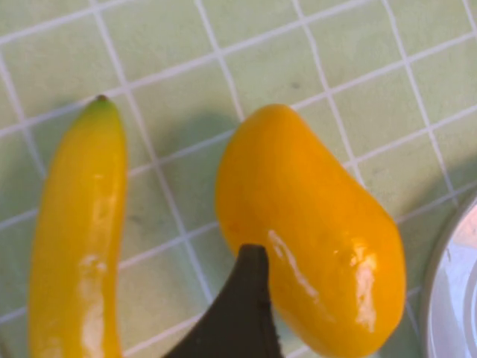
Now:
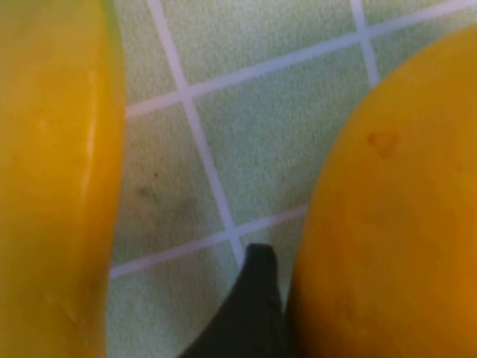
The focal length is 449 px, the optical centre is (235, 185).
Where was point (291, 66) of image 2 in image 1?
[208, 145]
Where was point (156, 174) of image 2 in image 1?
[138, 209]
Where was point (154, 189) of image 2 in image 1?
[138, 217]
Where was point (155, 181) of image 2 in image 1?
[138, 213]
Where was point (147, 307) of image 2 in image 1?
[138, 288]
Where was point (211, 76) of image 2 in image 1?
[165, 154]
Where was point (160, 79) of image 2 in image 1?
[138, 157]
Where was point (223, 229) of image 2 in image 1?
[179, 236]
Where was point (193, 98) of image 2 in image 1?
[156, 166]
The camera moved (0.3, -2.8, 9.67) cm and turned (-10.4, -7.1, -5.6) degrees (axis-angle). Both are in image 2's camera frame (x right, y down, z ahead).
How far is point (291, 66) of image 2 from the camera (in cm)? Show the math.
Match in image 1: (208, 145)
Lens distortion: small
With the camera's turn undone = (208, 145) rotated by (10.4, 7.1, 5.6) degrees = (272, 61)
Shift in x = 272 - 291 = -19 px
Pixels from centre = 272 - 235 = 37 px
Depth = (focal length * move right - pixels from centre * move ahead) / shift = (449 * 0.3 - 37 * 9.67) / (-19) = (134.7 - 357.79) / (-19) = -223.09 / (-19) = 11.7 cm
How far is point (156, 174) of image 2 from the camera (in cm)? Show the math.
Match in image 1: (138, 209)
Lens distortion: small
With the camera's turn undone = (138, 209) rotated by (10.4, 7.1, 5.6) degrees = (197, 121)
Shift in y = 121 - 174 = -53 px
Pixels from centre = 121 - 185 = -64 px
Depth = (focal length * move down - pixels from centre * move ahead) / shift = (449 * (-2.8) - (-64) * 9.67) / (-53) = (-1257.2 - (-618.88)) / (-53) = -638.32 / (-53) = 12.0 cm
